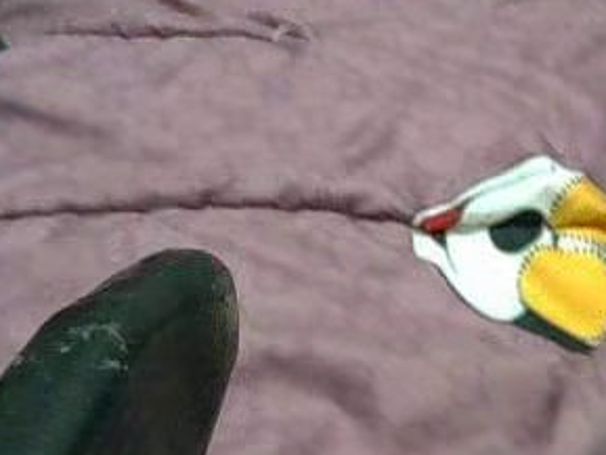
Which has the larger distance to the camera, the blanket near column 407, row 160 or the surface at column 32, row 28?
surface at column 32, row 28
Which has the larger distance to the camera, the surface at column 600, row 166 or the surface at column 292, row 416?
surface at column 600, row 166
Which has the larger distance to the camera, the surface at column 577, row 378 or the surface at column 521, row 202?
surface at column 521, row 202
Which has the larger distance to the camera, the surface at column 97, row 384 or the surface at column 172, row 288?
surface at column 172, row 288
